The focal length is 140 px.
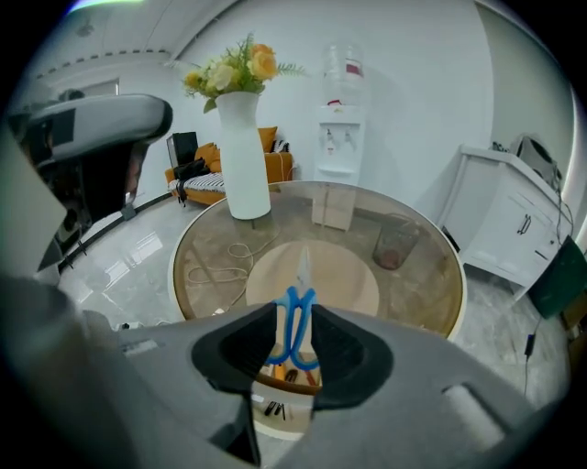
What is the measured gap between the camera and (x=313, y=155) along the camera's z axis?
3.817 ft

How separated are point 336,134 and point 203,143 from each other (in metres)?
2.19

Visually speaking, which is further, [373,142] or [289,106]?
[289,106]

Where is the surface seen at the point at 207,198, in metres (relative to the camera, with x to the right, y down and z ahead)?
(-0.797, -0.330, 1.116)

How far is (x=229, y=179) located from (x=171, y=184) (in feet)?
6.86

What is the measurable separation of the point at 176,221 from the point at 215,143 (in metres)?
1.25

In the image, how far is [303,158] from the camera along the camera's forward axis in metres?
1.23

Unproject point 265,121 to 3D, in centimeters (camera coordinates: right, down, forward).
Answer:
(-30.6, -117.2, 117.7)

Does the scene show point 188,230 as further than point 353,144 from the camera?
No

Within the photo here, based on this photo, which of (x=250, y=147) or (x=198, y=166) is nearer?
(x=250, y=147)

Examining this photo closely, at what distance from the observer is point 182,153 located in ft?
5.42

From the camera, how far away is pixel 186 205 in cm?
166.8

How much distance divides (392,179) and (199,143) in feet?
9.01

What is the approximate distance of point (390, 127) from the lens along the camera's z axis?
0.74m

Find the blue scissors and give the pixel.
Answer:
(293, 332)

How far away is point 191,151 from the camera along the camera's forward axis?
1760 millimetres

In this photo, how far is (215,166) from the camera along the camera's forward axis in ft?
4.56

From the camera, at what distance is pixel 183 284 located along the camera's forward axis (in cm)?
15.8
